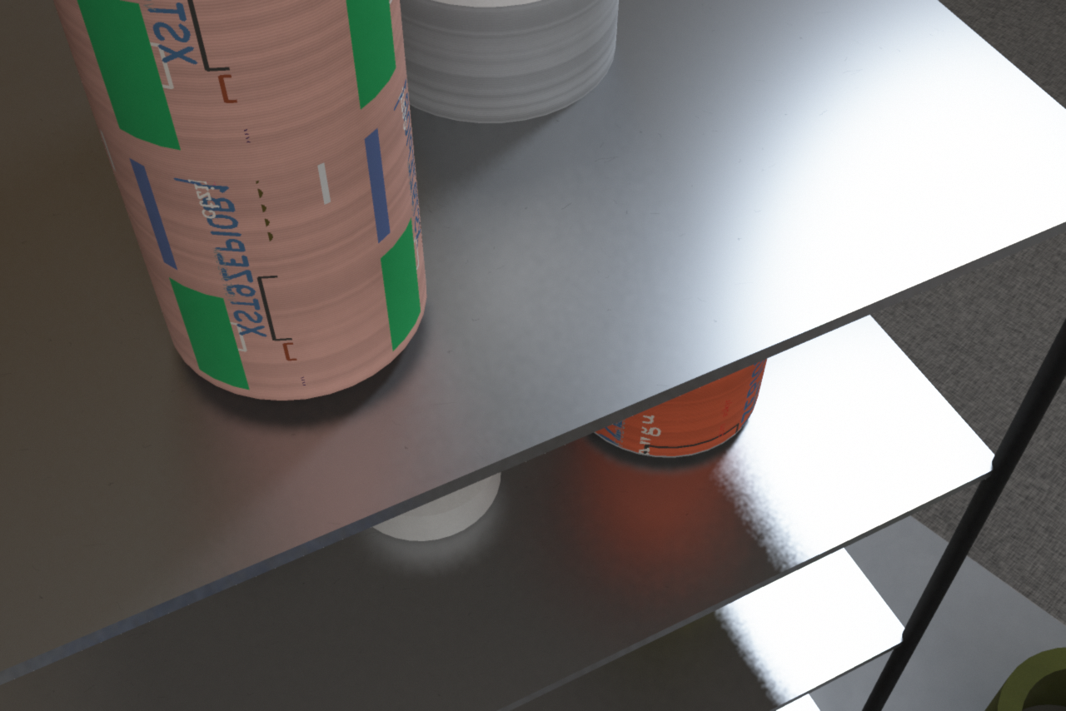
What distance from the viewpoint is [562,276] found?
0.326 meters

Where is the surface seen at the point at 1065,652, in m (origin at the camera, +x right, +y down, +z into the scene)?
(0.283, 0.158, 0.667)

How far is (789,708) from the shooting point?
693 millimetres

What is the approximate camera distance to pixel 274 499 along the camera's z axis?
28.3 centimetres

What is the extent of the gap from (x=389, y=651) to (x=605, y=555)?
8.0cm

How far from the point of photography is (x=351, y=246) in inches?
10.35

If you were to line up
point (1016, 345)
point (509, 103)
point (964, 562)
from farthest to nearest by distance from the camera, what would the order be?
1. point (1016, 345)
2. point (964, 562)
3. point (509, 103)

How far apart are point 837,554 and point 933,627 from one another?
174mm

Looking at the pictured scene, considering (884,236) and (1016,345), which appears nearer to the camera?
(884,236)

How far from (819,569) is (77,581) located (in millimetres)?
397

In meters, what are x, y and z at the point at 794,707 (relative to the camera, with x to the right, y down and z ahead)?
(0.144, 0.194, 0.693)

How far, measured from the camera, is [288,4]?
0.698 ft

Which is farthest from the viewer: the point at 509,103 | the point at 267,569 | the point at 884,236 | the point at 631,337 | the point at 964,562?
the point at 964,562

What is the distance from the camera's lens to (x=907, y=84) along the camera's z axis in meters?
0.374

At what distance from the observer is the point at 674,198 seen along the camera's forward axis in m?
0.344

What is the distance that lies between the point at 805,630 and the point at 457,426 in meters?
0.326

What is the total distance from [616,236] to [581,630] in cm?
14.7

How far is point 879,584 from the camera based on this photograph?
745mm

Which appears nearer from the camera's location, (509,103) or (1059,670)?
(509,103)

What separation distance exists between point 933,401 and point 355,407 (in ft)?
0.858

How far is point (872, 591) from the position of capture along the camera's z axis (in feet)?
1.907

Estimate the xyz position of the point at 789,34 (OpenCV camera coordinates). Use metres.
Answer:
(0.079, -0.099, 0.389)
